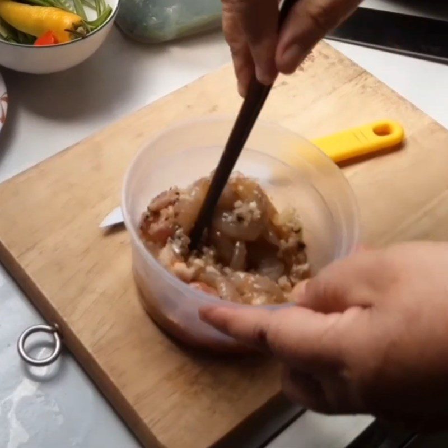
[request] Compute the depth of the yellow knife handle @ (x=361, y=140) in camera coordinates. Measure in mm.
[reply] 721 mm.
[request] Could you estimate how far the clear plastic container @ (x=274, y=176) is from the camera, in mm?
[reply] 692 mm.
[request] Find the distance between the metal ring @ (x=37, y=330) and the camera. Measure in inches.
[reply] 24 in.
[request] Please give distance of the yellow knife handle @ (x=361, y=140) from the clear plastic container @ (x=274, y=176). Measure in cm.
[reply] 7 cm.
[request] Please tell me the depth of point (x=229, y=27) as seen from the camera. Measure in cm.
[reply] 59 cm.
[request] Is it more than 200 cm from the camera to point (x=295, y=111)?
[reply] No.
